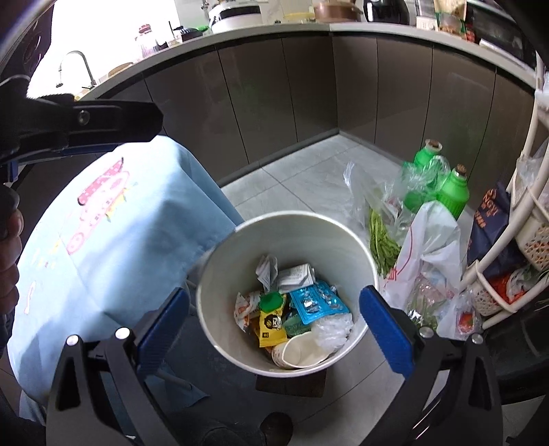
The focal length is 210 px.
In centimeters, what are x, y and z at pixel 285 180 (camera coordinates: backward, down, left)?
(-108.7, -25.2, -5.5)

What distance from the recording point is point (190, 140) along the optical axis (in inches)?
34.16

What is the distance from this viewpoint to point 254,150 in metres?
1.100

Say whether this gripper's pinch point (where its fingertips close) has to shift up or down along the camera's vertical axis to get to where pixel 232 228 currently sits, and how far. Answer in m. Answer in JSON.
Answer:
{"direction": "up", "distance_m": 0.037}

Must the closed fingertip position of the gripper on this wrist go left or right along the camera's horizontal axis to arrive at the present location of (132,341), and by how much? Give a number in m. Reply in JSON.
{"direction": "left", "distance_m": 0.057}

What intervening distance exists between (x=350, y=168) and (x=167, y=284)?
2.202 ft

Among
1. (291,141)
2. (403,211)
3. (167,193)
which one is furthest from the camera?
(291,141)

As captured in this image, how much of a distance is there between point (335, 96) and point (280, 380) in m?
1.425

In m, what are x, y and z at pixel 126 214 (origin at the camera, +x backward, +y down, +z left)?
(-0.178, -0.014, 0.153)

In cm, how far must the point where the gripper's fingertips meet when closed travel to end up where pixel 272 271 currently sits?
18.5

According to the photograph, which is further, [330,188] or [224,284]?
[330,188]

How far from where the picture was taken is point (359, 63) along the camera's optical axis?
2.673 feet

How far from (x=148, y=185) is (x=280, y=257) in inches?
8.48

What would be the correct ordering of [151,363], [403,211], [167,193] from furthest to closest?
[403,211] → [167,193] → [151,363]

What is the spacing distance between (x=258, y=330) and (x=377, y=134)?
120.5cm

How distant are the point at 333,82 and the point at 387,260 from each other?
3.548ft

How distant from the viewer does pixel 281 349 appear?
246 millimetres

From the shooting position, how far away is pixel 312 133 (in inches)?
48.35

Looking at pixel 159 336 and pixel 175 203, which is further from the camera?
pixel 175 203

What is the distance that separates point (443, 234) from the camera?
47.8 cm

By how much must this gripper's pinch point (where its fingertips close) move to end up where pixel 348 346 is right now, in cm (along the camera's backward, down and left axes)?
(-3.1, 7.0, -6.5)

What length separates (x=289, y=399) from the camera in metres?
0.479

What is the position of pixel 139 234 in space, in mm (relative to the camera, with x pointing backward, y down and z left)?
(-158, 5, 119)

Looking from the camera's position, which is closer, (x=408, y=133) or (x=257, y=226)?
(x=257, y=226)

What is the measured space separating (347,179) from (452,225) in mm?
385

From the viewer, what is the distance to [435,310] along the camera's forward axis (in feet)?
1.630

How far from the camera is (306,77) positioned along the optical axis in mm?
941
